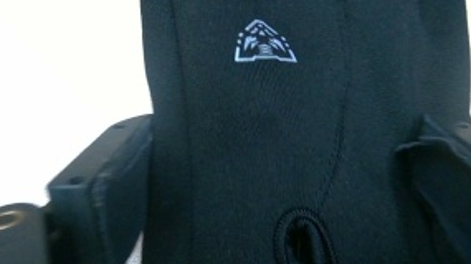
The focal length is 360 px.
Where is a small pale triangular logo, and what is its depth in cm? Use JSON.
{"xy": [265, 42], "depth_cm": 10.0}
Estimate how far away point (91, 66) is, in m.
0.114
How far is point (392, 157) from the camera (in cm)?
9.4
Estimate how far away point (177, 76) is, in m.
0.099
